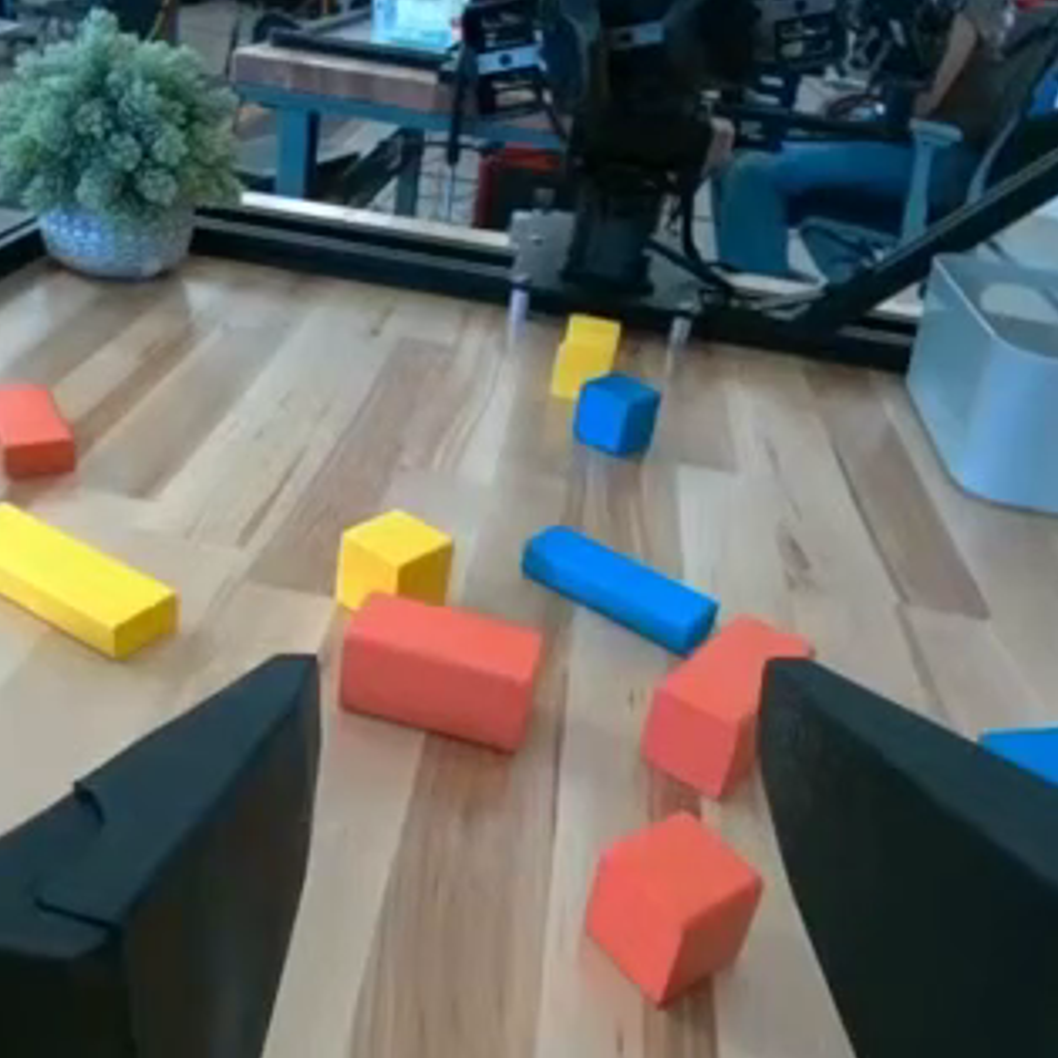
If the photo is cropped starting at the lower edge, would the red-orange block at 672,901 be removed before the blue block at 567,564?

yes

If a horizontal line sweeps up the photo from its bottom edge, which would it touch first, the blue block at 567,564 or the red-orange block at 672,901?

the red-orange block

